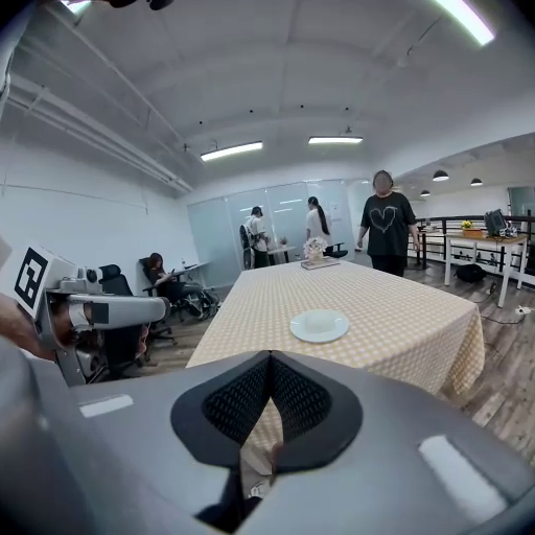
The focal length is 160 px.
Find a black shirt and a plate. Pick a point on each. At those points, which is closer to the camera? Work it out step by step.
Black shirt: at (386, 235), depth ≈ 141.6 cm
Plate: at (319, 325), depth ≈ 40.3 cm
Depths: 40.3 < 141.6
Closer: plate
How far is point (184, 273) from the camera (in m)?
2.805
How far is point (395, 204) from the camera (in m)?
1.294
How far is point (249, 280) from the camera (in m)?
1.035
